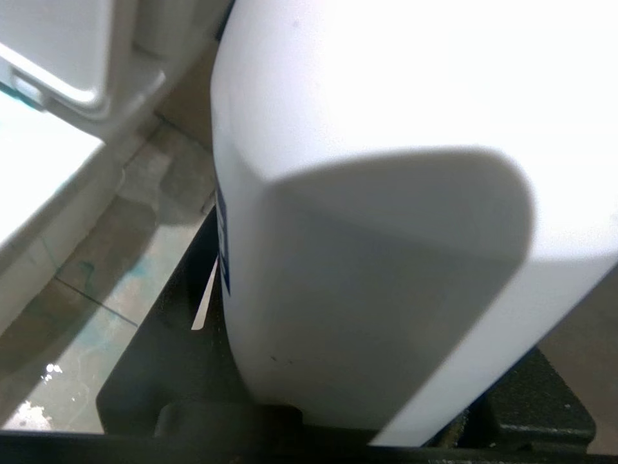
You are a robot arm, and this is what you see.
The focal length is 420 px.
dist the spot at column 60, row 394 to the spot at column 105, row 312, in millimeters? 137 mm.
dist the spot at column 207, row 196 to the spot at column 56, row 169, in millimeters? 532 mm.
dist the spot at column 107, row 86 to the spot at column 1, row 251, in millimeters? 136 mm.
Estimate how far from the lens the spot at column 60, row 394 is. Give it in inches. 23.4 in.
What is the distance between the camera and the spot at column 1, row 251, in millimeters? 270 mm.
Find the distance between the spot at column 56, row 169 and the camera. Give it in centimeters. 30.0 cm.
